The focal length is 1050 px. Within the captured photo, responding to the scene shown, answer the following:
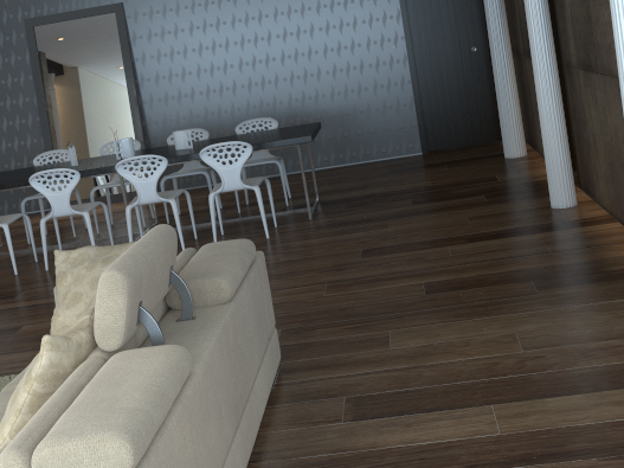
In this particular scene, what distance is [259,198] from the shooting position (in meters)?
8.46

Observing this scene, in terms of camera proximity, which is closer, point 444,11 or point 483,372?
point 483,372

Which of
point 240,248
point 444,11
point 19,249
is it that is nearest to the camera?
point 240,248

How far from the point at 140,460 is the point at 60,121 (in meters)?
10.1

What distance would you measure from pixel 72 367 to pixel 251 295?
51.7 inches

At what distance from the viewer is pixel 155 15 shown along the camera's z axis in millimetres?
12040

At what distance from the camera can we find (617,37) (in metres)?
4.75

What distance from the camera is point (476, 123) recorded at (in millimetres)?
12114

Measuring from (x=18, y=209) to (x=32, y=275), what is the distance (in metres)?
4.28

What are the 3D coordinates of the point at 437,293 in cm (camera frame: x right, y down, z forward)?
(71, 33, 603)

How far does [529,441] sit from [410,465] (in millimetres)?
440

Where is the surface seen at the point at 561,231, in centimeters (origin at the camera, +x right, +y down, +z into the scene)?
(166, -2, 706)

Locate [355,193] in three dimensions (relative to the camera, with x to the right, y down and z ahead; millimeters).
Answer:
(417, -388, 10054)

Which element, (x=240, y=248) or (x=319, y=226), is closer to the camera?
(x=240, y=248)

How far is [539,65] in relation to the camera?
25.1 feet

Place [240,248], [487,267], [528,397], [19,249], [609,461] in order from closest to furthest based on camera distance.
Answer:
[609,461]
[528,397]
[240,248]
[487,267]
[19,249]

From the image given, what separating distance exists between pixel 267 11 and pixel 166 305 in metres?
8.32

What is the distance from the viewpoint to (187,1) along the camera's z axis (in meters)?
12.0

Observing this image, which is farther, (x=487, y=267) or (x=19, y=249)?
(x=19, y=249)

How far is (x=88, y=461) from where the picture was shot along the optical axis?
2.54 metres

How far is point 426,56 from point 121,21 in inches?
140

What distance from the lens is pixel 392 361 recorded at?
4.97 metres

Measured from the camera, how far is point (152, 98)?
12.2 metres
